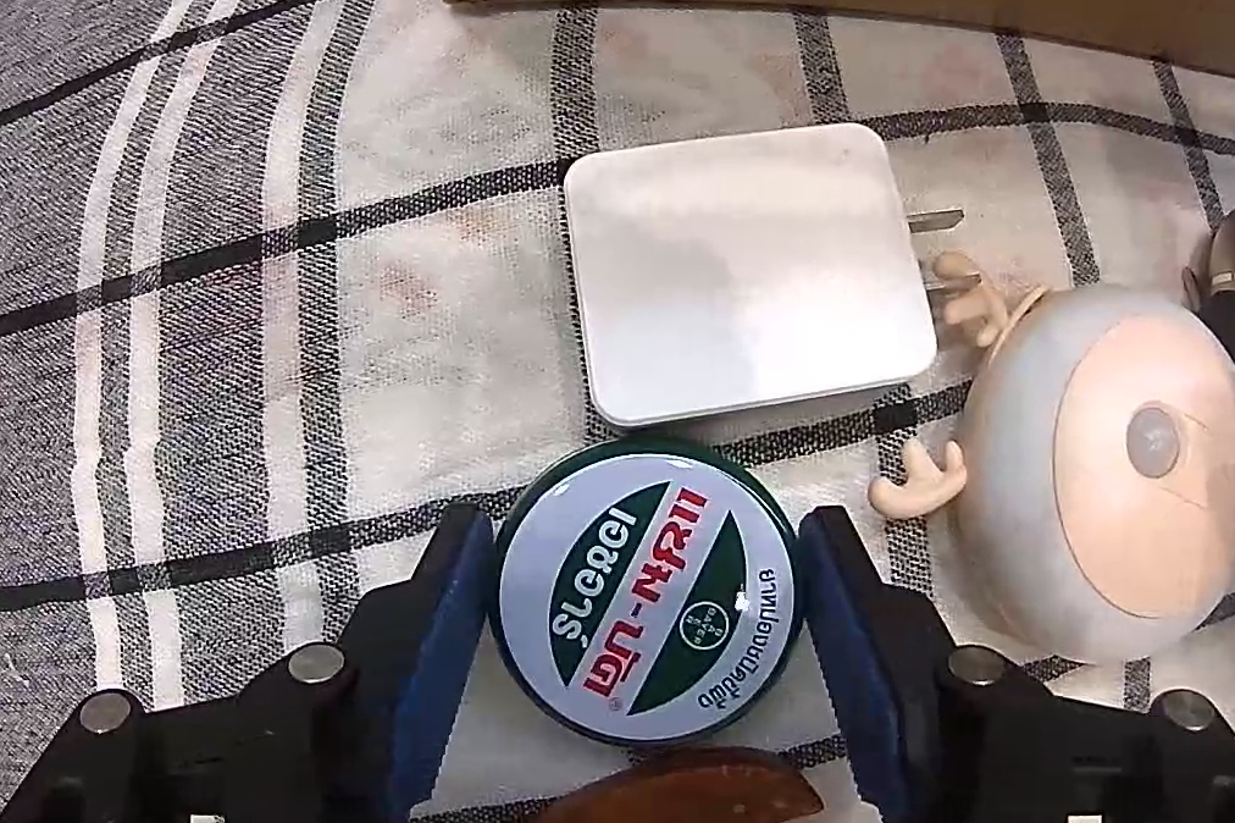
Operator: Width across the round green-and-white tin, please. Answer in cm.
Robot: roughly 4 centimetres
